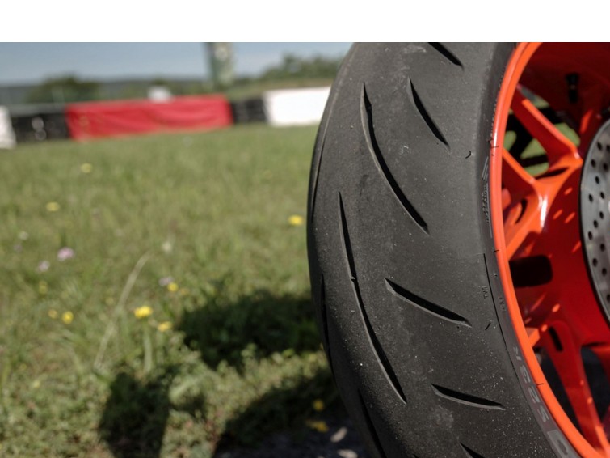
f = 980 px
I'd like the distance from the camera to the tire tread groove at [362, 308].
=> 775 mm
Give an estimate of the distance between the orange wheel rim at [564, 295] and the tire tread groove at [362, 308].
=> 297 mm
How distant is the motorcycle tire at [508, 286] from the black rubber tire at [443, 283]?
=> 62 mm
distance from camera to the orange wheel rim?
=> 998 mm
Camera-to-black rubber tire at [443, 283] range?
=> 768 mm
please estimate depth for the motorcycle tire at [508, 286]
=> 799 mm
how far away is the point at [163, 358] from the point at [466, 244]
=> 627 mm
